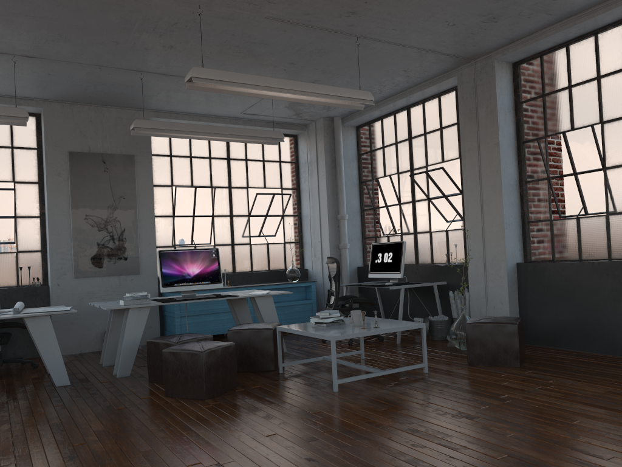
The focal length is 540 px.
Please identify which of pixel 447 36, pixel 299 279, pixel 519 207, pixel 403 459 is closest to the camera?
pixel 403 459

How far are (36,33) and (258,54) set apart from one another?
211 centimetres

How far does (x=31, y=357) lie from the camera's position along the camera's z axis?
6826 mm

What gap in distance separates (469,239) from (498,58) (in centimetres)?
204

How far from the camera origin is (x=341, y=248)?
8.38 m

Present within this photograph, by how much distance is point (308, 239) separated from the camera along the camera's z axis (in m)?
8.94

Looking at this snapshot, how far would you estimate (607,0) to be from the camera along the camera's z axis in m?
4.87

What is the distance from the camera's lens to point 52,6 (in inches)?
175

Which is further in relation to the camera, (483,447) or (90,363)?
(90,363)

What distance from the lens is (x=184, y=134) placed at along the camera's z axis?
20.2 ft

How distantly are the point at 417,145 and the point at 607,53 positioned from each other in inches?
108

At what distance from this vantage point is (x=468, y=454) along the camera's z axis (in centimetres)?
284

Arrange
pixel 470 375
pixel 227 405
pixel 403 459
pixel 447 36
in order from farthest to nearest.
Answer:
pixel 447 36, pixel 470 375, pixel 227 405, pixel 403 459

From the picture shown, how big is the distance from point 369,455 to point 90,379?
11.3ft

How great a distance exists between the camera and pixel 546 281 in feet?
18.7

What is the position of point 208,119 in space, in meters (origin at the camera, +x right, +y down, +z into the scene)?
(-1.52, -1.92, 8.02)

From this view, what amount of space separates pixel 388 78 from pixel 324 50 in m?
1.32

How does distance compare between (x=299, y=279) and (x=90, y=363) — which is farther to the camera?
(x=299, y=279)

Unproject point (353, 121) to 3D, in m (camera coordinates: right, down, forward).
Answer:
(0.67, -1.98, 8.43)

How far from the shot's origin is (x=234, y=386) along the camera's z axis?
4578 mm

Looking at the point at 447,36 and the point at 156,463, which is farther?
the point at 447,36

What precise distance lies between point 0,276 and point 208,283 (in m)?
2.84

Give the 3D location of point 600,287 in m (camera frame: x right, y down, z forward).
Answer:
(2.79, 0.37, 5.20)
